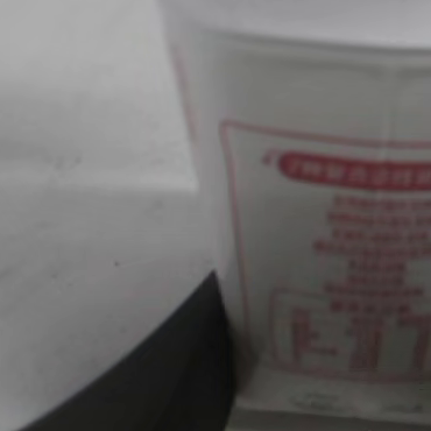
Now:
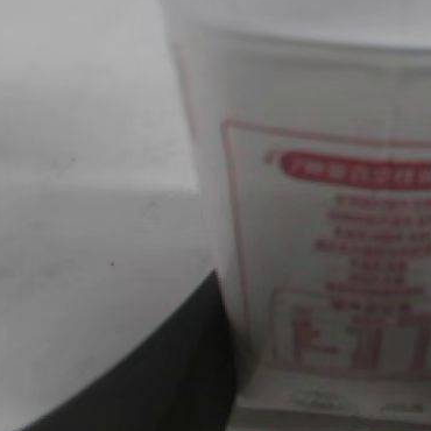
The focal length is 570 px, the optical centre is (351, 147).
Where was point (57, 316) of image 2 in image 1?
[60, 316]
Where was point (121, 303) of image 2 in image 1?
[124, 303]
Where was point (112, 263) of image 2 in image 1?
[114, 264]
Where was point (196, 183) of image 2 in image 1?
[195, 184]
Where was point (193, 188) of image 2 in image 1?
[194, 189]
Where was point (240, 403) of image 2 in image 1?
on the gripper
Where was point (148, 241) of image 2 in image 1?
[150, 242]
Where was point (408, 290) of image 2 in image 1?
[410, 291]
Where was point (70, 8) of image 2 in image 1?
[73, 9]
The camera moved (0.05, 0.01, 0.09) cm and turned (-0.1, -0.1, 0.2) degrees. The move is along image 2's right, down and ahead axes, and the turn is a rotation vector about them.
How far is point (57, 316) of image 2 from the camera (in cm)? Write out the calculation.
In image 1: (60, 316)
Lens distortion: small
Without the rotation = (60, 316) rotated by (0.1, 0.1, -0.2) degrees = (62, 316)
Disparity in x = 62 - 57 = 5 px, too small to triangulate
Estimated depth ≈ 11.9 cm
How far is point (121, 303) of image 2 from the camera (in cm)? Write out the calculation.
In image 1: (124, 303)
Lens distortion: small
Without the rotation = (124, 303) rotated by (0.1, 0.1, -0.2) degrees = (126, 303)
Disparity in x = 126 - 121 = 5 px, too small to triangulate
Estimated depth ≈ 12.3 cm
